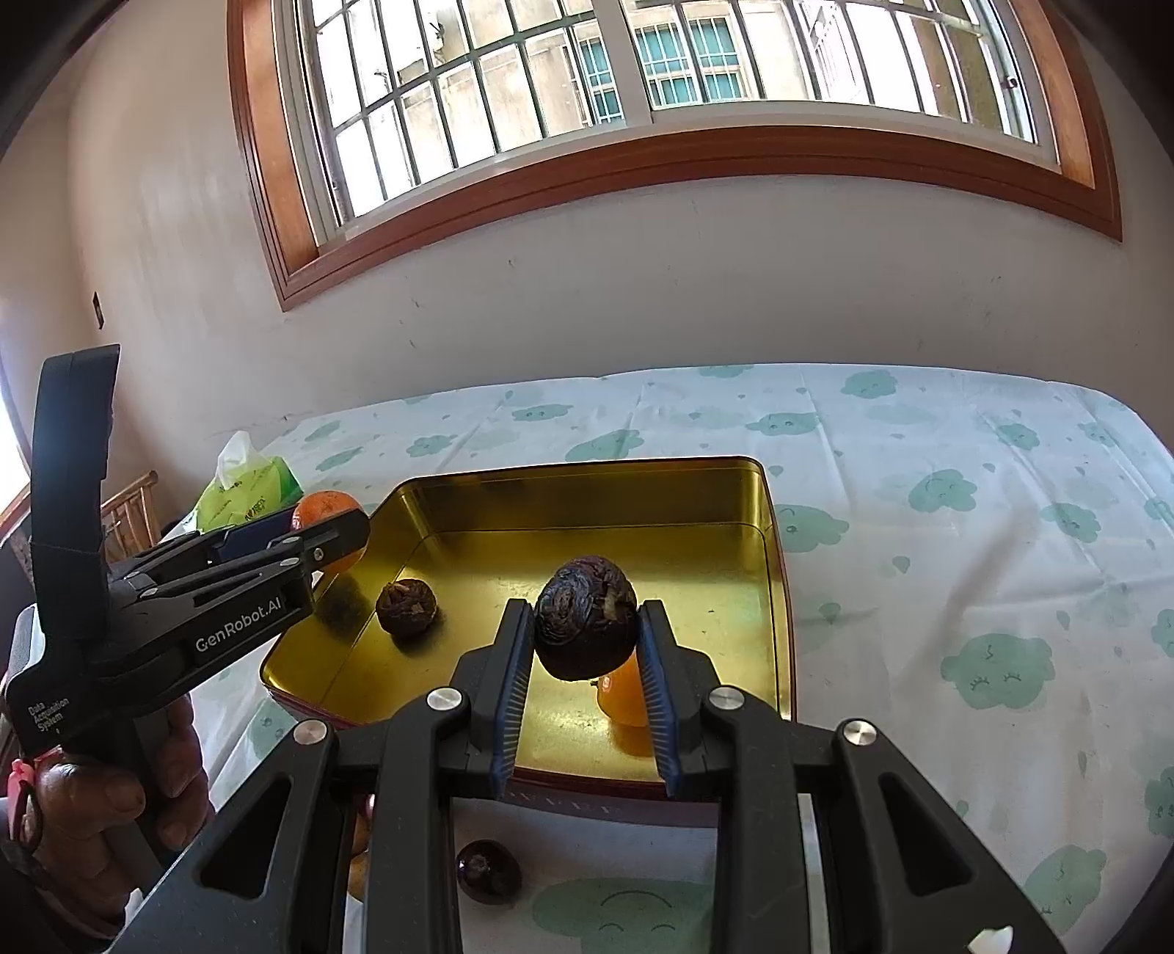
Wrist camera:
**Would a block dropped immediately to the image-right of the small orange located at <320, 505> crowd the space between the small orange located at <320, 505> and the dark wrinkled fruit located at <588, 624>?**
yes

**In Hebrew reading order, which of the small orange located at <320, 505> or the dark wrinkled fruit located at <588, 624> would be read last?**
the small orange

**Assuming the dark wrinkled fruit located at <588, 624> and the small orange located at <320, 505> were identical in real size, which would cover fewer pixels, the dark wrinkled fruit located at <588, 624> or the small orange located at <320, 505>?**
the small orange

